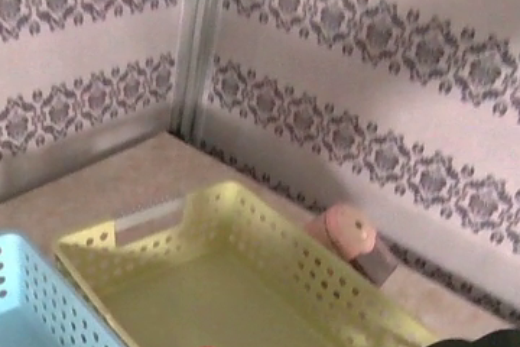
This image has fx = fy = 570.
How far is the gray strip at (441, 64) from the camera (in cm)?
55.3
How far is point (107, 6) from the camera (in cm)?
65.2
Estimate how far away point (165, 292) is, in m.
0.558
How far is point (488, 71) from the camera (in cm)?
56.5
